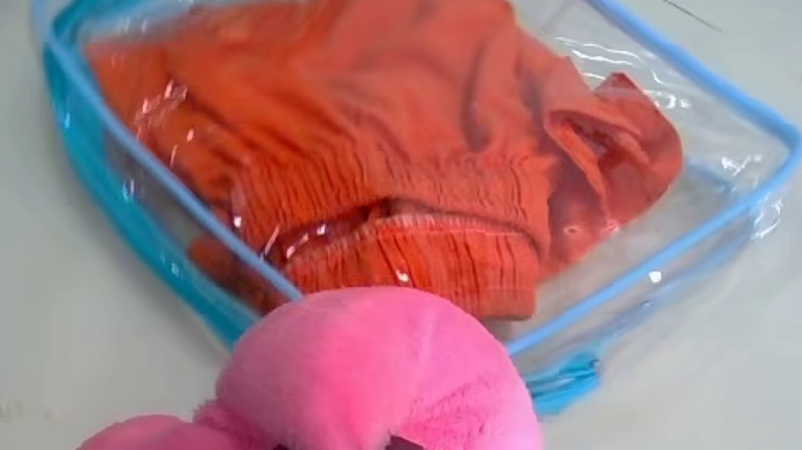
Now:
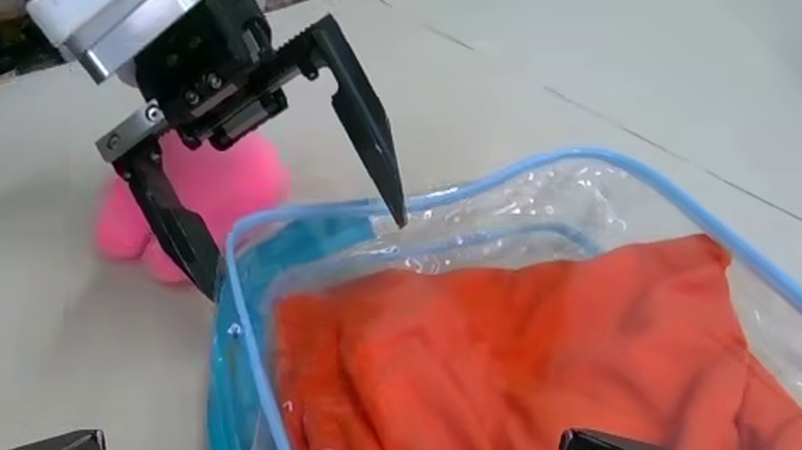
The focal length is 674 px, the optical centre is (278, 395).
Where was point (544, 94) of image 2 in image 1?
out of view
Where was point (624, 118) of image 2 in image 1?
out of view
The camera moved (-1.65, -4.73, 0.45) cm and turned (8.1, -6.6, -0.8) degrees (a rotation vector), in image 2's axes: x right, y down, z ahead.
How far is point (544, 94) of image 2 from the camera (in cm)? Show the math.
Same point in image 1: out of view, so can't triangulate
Depth by eye ~ 45.4 cm
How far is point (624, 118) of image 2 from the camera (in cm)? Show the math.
Same point in image 1: out of view, so can't triangulate
Depth by eye ~ 41.7 cm
